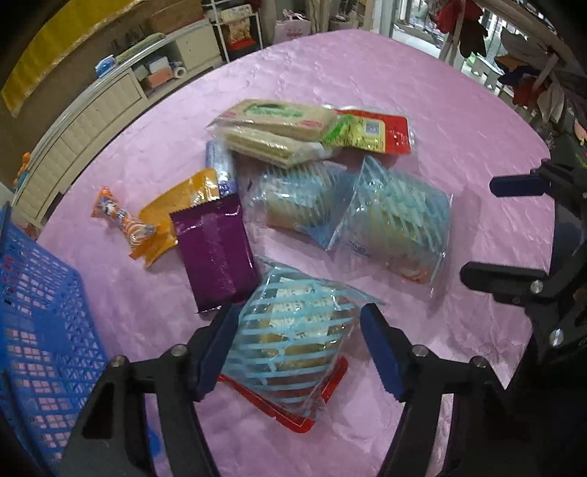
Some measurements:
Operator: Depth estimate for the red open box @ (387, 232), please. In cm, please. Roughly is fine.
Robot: no red open box in view
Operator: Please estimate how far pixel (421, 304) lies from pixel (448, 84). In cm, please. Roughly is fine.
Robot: 40 centimeters
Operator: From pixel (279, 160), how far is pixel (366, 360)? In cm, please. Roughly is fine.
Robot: 15 centimeters
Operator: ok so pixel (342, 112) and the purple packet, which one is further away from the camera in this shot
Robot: pixel (342, 112)
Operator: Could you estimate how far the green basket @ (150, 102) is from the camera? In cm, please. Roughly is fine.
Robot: green basket not visible
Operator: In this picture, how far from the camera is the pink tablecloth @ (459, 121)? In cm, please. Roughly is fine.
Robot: 21 centimeters
